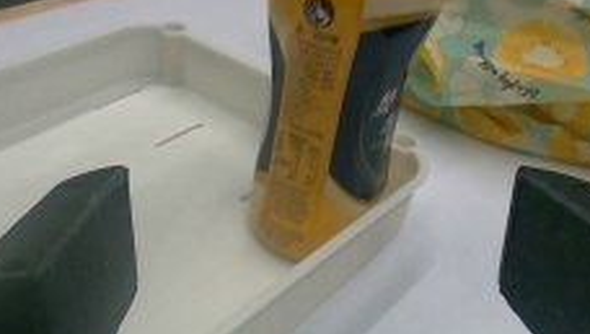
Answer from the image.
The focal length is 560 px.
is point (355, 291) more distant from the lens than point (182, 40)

no

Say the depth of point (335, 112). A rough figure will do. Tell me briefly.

The z-distance from the camera to point (335, 112) is 205 mm.

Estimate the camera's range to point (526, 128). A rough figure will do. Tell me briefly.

Point (526, 128) is at a depth of 331 mm.

